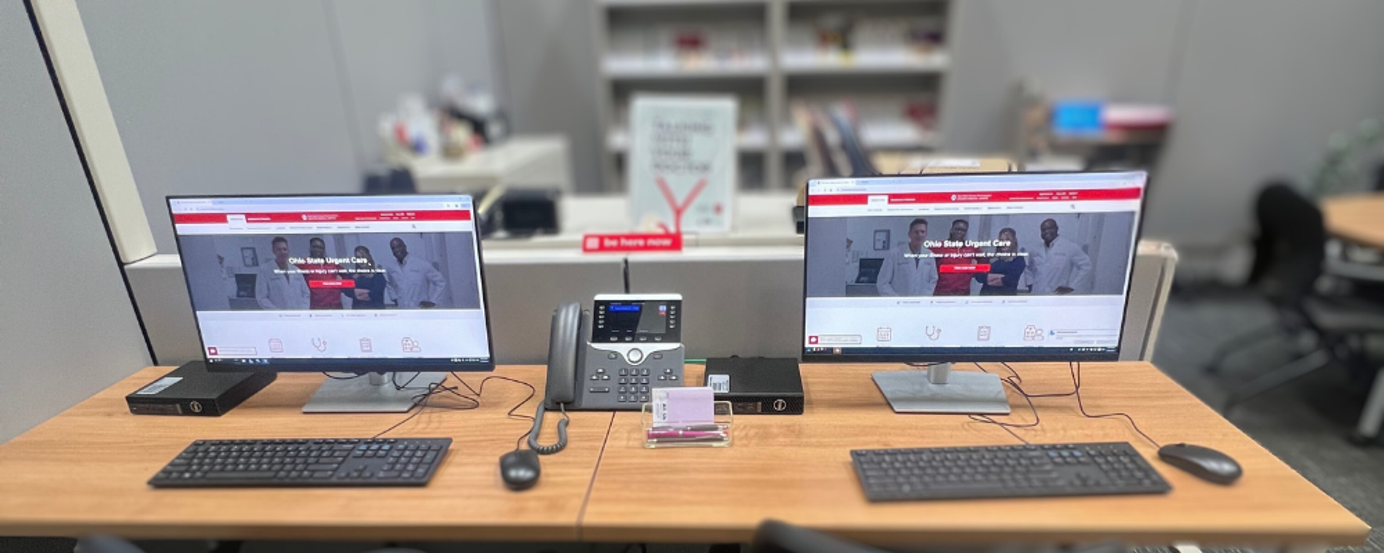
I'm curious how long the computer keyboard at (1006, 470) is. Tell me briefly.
I make the computer keyboard at (1006, 470) about 0.40 m.

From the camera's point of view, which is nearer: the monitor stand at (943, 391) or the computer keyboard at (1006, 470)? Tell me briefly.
It looks like the computer keyboard is nearer.

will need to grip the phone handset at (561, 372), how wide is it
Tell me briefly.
Looks like 0.04 m.

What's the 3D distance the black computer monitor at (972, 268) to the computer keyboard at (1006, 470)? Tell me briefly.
Best guess: 0.30 m.

